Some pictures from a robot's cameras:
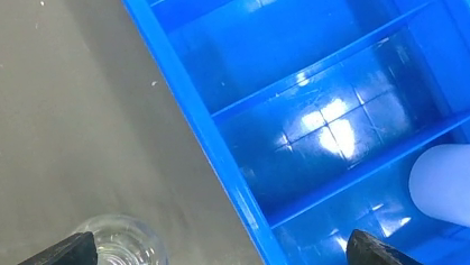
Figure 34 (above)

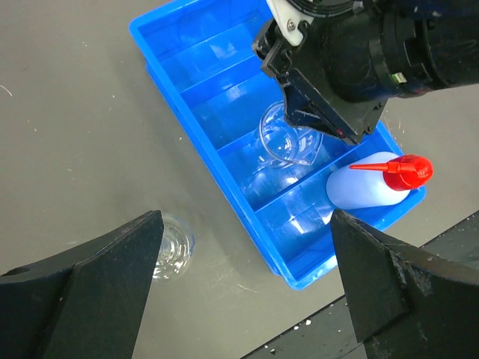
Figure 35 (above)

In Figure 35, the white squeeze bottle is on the right.
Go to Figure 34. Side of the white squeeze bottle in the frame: right.
